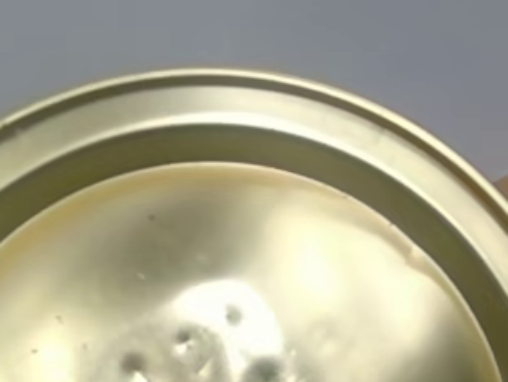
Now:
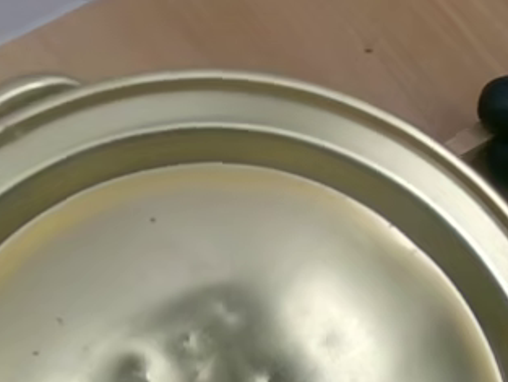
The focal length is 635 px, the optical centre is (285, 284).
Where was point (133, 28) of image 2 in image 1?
hidden
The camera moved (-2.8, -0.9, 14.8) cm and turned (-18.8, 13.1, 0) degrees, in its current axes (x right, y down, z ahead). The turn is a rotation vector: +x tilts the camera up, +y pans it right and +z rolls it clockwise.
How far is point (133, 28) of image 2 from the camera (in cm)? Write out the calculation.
Match in image 1: hidden, so can't triangulate
Depth by eye: about 27.5 cm
